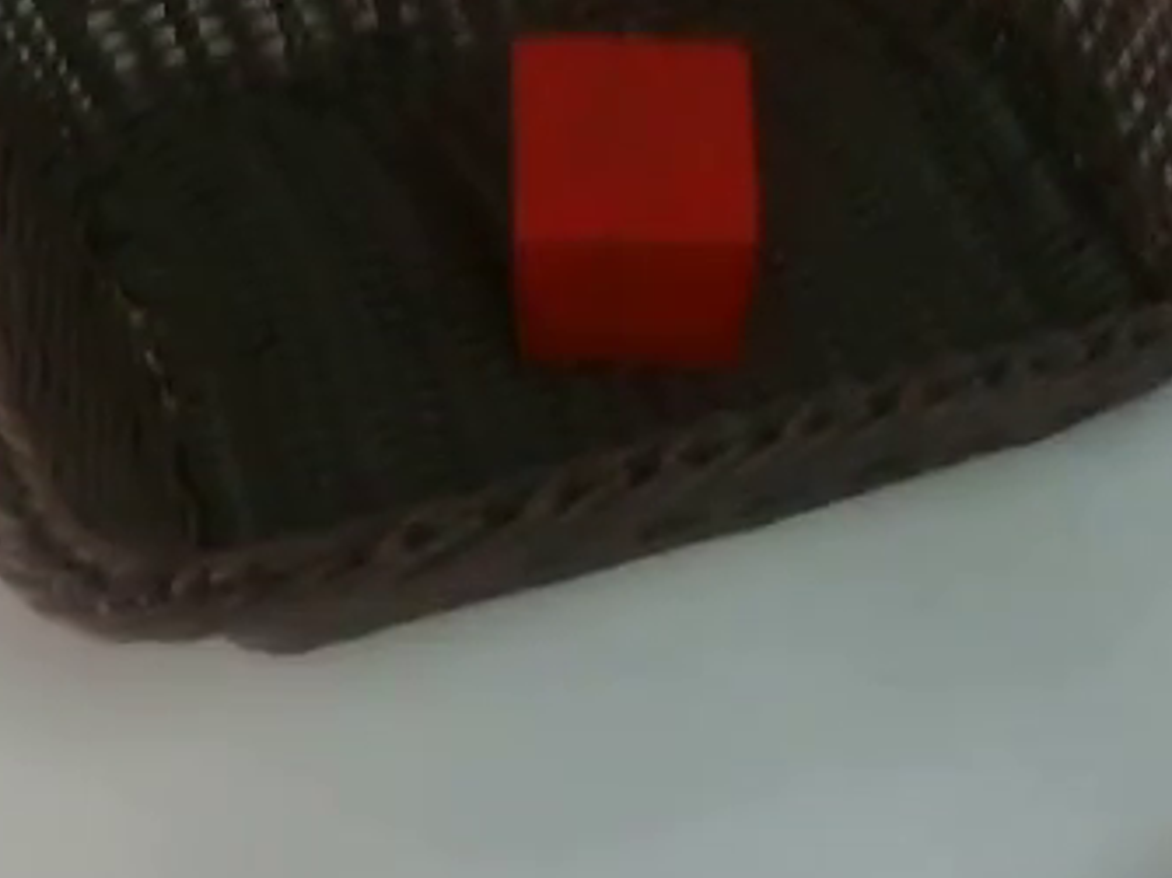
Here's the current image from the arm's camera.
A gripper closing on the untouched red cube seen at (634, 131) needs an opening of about 4.8 cm.
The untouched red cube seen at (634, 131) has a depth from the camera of 43.8 cm.
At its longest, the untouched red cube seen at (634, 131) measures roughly 6.8 cm.
